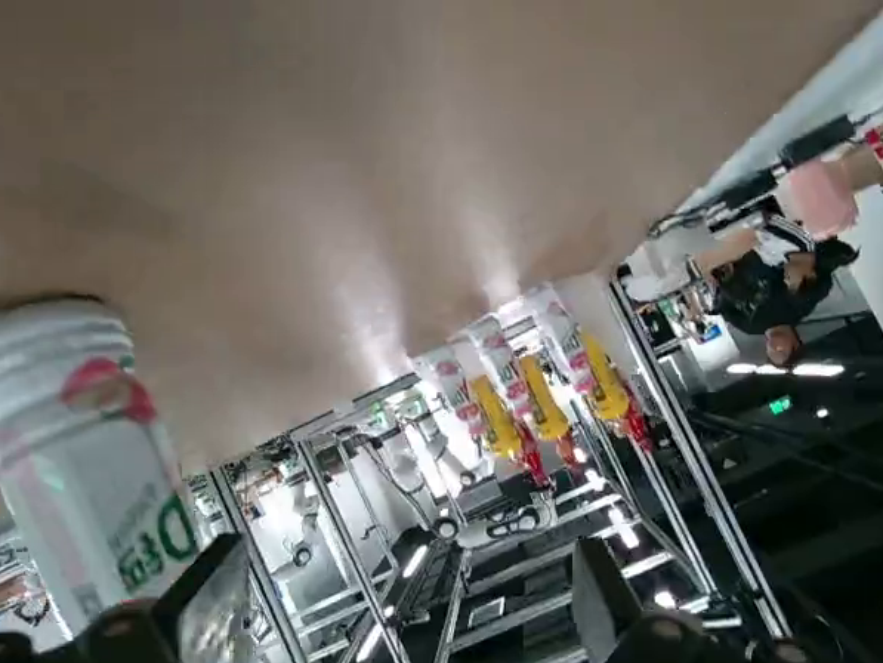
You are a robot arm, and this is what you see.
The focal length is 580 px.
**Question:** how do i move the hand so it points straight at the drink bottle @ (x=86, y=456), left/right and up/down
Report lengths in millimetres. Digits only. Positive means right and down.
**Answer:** [-135, -3]

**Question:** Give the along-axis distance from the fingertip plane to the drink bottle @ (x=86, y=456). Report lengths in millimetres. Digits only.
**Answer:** 69

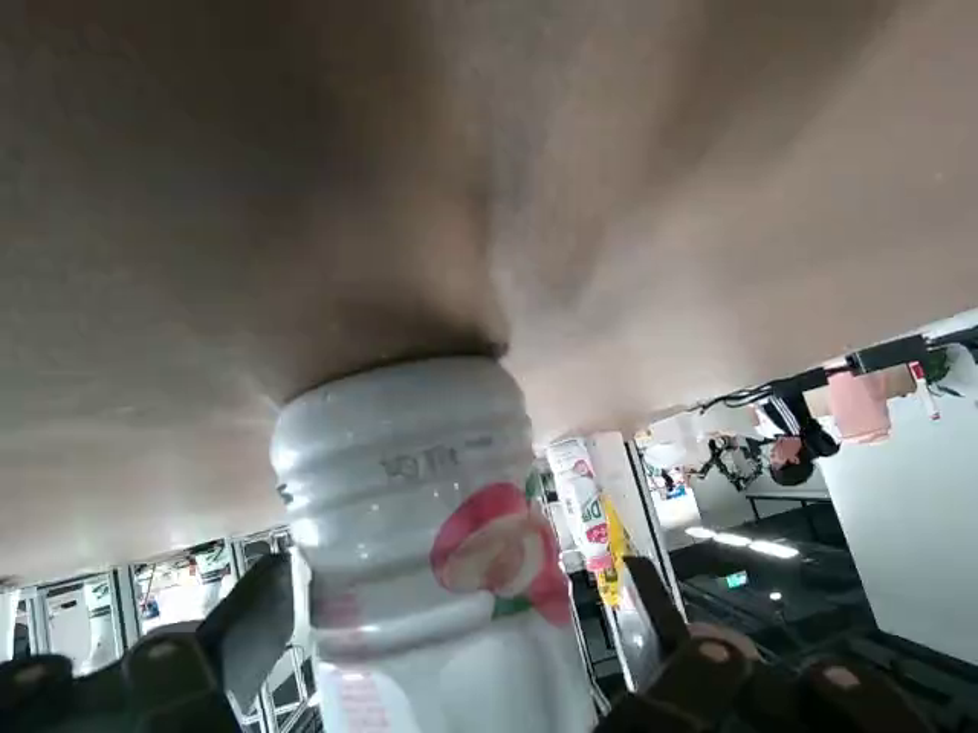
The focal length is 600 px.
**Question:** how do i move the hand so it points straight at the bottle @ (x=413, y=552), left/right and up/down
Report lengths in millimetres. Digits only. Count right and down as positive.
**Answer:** [-7, -20]

